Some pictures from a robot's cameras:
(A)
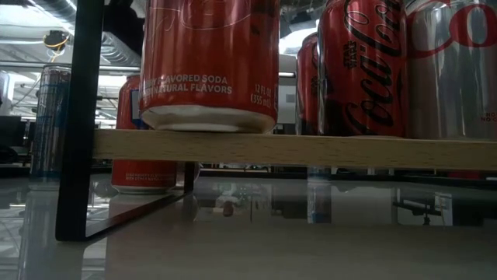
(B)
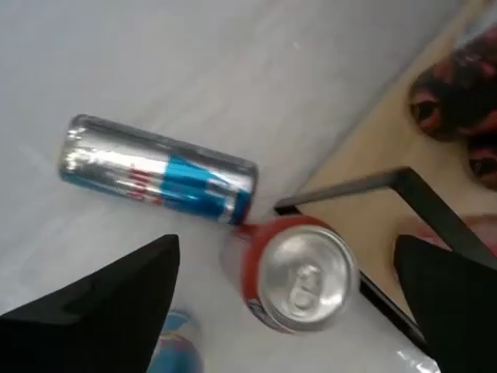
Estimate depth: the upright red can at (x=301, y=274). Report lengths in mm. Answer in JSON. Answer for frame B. {"answer_mm": 180}
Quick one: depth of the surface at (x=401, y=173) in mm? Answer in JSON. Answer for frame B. {"answer_mm": 129}
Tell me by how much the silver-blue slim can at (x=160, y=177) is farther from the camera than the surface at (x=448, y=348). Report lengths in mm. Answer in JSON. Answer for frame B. {"answer_mm": 156}
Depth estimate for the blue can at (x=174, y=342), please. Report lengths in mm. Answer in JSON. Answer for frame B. {"answer_mm": 209}
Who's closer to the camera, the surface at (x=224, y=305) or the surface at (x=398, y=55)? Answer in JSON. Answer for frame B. {"answer": "surface at (x=224, y=305)"}
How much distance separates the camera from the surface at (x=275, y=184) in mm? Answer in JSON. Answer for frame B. {"answer_mm": 307}
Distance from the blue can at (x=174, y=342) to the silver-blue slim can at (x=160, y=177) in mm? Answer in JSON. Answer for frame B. {"answer_mm": 108}
